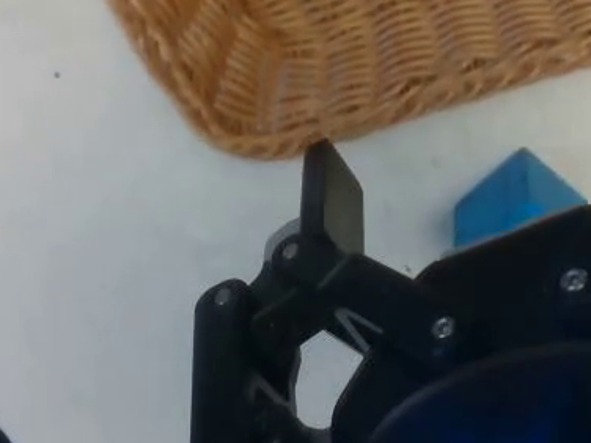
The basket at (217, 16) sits 0.417 m from the camera.
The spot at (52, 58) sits 0.471 m from the camera.
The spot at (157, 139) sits 0.488 m from the camera.
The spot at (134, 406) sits 0.600 m from the camera.
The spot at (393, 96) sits 0.394 m from the camera.
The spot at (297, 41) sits 0.434 m from the camera.
